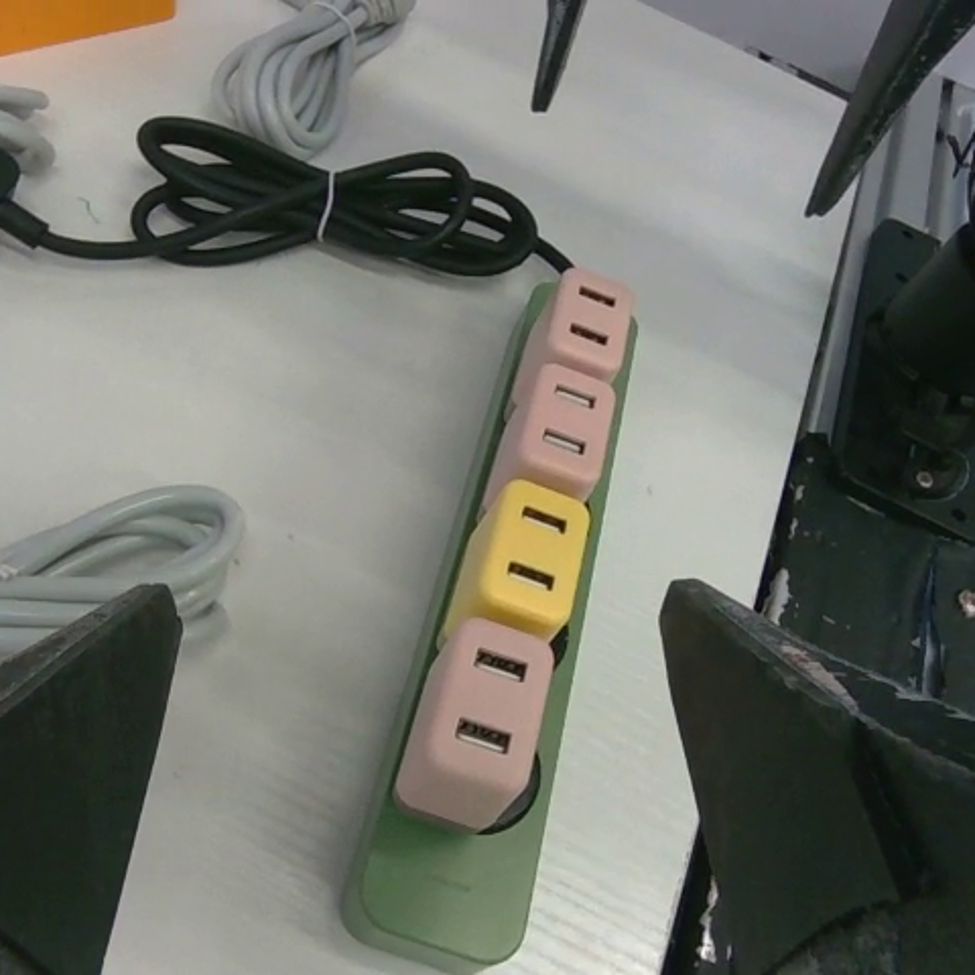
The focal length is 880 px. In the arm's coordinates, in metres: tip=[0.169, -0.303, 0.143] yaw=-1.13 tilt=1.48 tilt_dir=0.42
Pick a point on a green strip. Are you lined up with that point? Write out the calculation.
Green strip: pixel (451, 902)
Where the gripper would land if lowered vertically: (336, 805)
Gap right in the picture ≈ 0.028 m
Gap up in the picture ≈ -0.030 m
Picture right, in the arm's axes = (cos(yaw), sin(yaw)) = (cos(-1.13), sin(-1.13)) = (0.427, -0.904)
Picture up, in the arm's axes = (-sin(yaw), cos(yaw)) = (0.904, 0.427)
Move = gap right × picture right + gap up × picture up = 0.028 × (0.427, -0.904) + (-0.030) × (0.904, 0.427) = (-0.015, -0.038) m
Target = tip + move = (0.169, -0.303) + (-0.015, -0.038) = (0.154, -0.341) m
Length of the move = √((-0.015)² + (-0.038)²) = 0.041 m
Lined up (within 0.02 m)? 0.041 ≥ 0.02, so no
